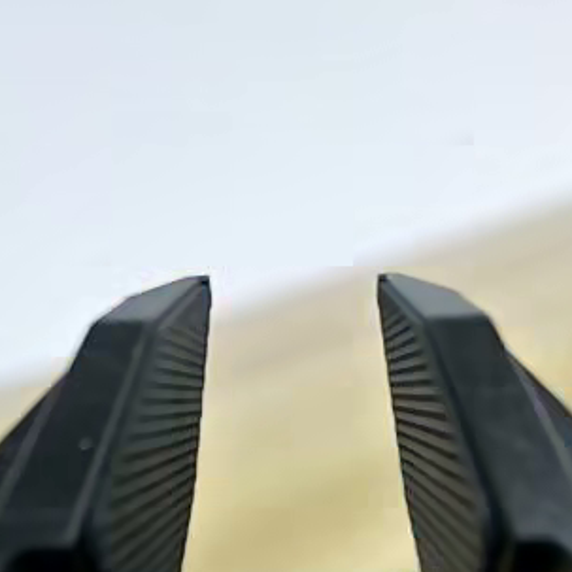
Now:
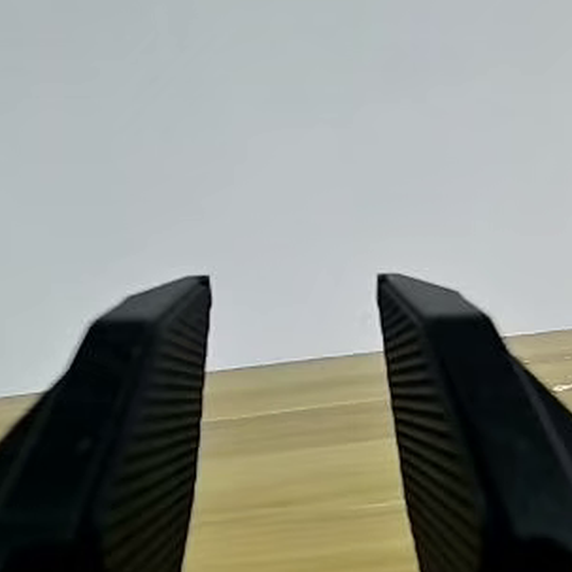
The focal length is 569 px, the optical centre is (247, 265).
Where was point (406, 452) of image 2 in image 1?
on the gripper
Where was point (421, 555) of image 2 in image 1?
on the gripper
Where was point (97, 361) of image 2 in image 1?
on the gripper
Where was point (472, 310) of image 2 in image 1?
on the gripper
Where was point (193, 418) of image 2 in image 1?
on the gripper
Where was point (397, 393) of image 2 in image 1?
on the gripper
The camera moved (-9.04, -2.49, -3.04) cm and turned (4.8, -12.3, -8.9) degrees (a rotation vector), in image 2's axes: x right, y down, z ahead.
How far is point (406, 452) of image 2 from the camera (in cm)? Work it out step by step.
Same point in image 1: it moves with the camera, so can't triangulate
Depth ≈ 8.0 cm
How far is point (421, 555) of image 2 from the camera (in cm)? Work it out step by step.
Same point in image 1: it moves with the camera, so can't triangulate
Depth ≈ 7.5 cm
